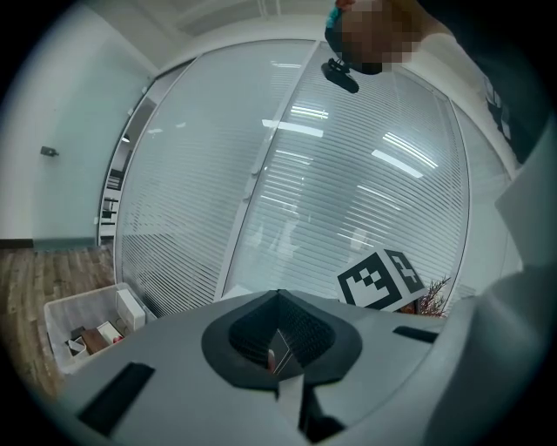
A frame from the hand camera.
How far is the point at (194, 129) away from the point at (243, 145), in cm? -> approximately 35cm
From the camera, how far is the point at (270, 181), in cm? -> approximately 48cm
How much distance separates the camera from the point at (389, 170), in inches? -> approximately 16in
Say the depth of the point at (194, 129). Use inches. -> approximately 21in
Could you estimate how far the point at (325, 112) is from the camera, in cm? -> approximately 45cm
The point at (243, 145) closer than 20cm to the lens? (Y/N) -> N
